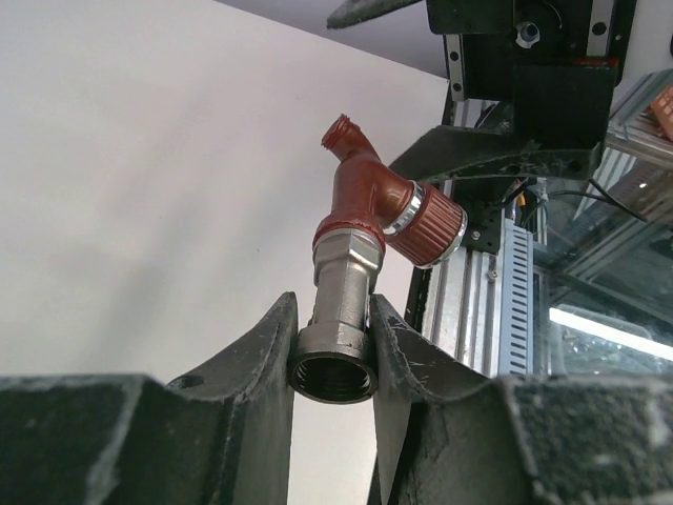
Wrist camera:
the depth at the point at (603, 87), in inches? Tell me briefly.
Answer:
The point at (603, 87) is at a depth of 8.1 inches.
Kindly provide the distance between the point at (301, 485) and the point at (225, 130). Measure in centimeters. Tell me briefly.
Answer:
The point at (301, 485) and the point at (225, 130) sit about 43.1 centimeters from each other.
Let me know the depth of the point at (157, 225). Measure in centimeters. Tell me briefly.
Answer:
The point at (157, 225) sits 45.2 centimeters from the camera.
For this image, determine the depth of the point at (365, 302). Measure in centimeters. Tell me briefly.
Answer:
The point at (365, 302) appears at a camera distance of 12.9 centimeters.
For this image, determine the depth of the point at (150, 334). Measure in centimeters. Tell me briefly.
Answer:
The distance from the camera to the point at (150, 334) is 38.9 centimeters.
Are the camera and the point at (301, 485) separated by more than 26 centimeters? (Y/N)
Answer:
Y.
